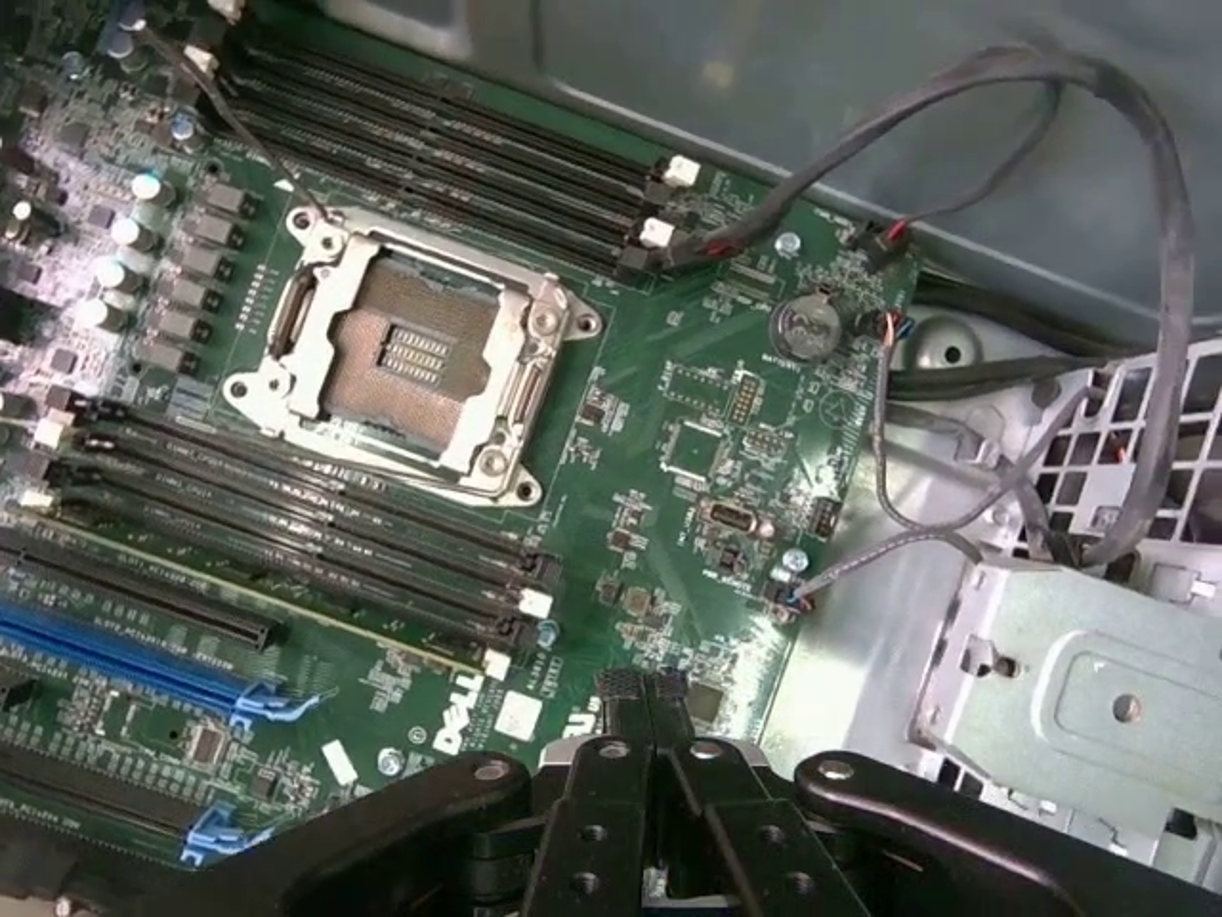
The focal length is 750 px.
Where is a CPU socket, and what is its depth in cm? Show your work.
Location: (409, 362)
Edge pixels: (278, 310), (541, 402)
Apparent span = sqrt((541 - 278)**2 + (402 - 310)**2) = 279 px
Actual span ~ 8.5 cm
Distance from the camera = focal length * actual span / apparent span = 750 * 8.5 / 279 = 22.8 cm
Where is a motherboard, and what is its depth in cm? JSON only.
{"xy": [375, 467], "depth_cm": 23.1}
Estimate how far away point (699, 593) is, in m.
0.238
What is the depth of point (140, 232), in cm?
22.5
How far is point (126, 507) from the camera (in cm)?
22.7
